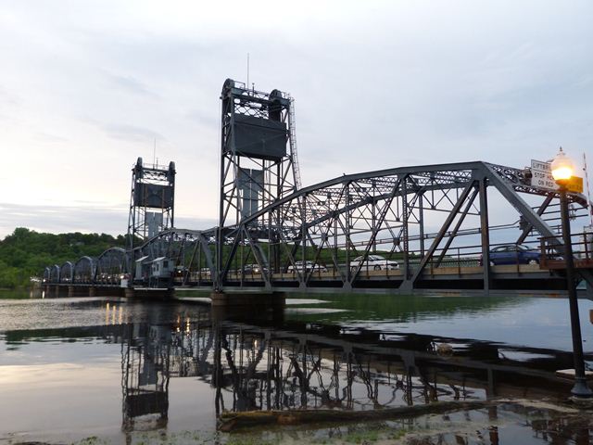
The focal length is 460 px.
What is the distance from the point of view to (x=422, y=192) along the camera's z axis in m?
32.8

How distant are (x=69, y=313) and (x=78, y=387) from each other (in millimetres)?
45202

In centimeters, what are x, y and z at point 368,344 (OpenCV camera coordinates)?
(419, 712, 2664)

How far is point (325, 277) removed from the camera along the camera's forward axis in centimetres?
3750

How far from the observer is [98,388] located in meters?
16.1

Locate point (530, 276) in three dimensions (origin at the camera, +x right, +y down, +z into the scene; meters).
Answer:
(11.04, 2.56, 21.53)

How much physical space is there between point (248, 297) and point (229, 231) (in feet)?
37.4

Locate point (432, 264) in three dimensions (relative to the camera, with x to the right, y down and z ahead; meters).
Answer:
(8.15, 2.53, 27.39)

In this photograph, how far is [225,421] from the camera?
35.1 feet

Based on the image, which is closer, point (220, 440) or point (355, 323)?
point (220, 440)

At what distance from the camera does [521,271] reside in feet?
72.6

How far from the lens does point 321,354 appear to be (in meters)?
23.0

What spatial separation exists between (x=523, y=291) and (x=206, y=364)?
51.5 ft

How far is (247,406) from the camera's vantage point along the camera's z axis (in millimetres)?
13617

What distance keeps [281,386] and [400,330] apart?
65.9 feet

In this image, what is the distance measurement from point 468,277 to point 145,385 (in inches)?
679

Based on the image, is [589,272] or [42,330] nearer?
[589,272]

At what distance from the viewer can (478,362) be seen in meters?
20.2

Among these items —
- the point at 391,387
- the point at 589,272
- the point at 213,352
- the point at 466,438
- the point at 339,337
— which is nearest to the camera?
the point at 466,438

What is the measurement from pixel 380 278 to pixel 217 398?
18.7 meters

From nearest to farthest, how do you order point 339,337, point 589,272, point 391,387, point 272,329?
point 391,387 < point 589,272 < point 339,337 < point 272,329

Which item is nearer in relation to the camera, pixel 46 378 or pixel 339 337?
pixel 46 378

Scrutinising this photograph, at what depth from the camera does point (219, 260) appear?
198 ft
